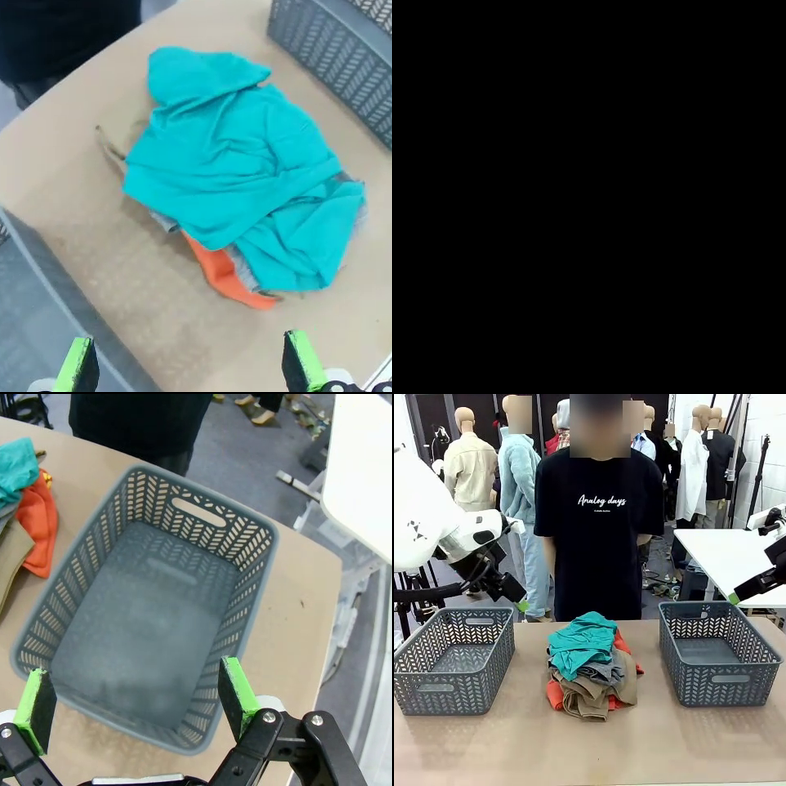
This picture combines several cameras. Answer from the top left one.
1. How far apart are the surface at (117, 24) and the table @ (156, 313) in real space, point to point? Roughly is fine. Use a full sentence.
A string stretched from the surface at (117, 24) to the table @ (156, 313) would measure 499 mm.
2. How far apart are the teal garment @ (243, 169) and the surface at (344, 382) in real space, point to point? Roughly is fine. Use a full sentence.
A string stretched from the teal garment @ (243, 169) to the surface at (344, 382) would measure 243 mm.
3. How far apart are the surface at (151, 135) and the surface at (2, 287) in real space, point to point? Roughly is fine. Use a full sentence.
A string stretched from the surface at (151, 135) to the surface at (2, 287) would measure 266 mm.
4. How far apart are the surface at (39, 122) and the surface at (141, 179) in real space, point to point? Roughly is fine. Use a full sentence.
A string stretched from the surface at (39, 122) to the surface at (141, 179) would measure 213 mm.
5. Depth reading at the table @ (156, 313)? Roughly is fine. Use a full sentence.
The camera sees the table @ (156, 313) at a depth of 387 mm.
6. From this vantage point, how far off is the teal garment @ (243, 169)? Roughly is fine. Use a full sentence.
The range from the camera to the teal garment @ (243, 169) is 317 mm.
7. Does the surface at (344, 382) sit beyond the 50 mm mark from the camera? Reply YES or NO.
YES.
